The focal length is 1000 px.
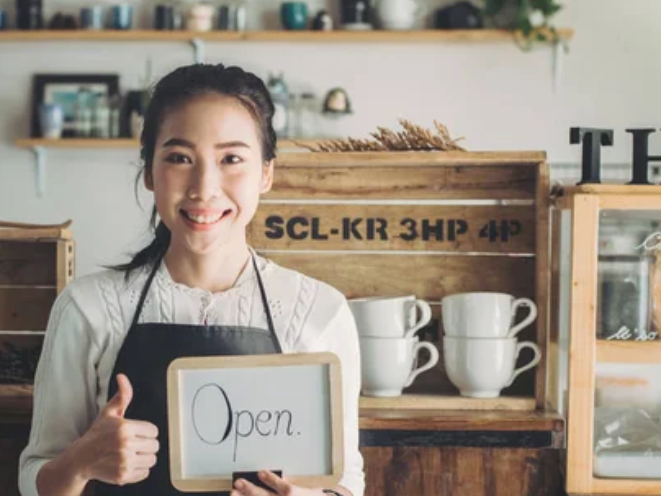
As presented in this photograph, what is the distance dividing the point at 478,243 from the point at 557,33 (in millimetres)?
2559

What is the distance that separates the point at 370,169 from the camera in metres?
2.09

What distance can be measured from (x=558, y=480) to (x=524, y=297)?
400 mm

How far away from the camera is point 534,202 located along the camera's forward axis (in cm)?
207

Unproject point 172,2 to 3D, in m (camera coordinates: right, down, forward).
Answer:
(-0.71, -1.11, 4.50)

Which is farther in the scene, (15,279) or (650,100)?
(650,100)

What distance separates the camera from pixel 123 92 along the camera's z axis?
448 centimetres

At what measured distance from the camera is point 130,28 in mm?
4425

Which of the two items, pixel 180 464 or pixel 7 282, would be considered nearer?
pixel 180 464

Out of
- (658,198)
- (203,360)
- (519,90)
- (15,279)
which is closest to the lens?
(203,360)

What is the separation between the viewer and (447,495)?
1851 millimetres

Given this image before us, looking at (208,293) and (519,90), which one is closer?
(208,293)

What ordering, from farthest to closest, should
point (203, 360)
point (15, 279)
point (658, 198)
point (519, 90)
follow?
point (519, 90) > point (15, 279) > point (658, 198) > point (203, 360)

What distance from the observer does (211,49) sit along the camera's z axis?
4.48 metres

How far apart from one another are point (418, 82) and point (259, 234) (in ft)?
8.43

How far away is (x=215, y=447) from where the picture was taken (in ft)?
4.40

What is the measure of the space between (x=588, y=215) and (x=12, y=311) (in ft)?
4.05

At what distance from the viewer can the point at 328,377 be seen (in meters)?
1.36

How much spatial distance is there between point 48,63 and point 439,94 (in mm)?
1779

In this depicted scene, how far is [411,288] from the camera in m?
2.10

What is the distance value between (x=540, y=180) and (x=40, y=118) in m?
2.93

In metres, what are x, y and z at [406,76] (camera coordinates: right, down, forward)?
(0.34, -0.76, 4.50)

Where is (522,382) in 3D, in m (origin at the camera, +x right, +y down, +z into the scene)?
(0.40, 0.28, 2.09)
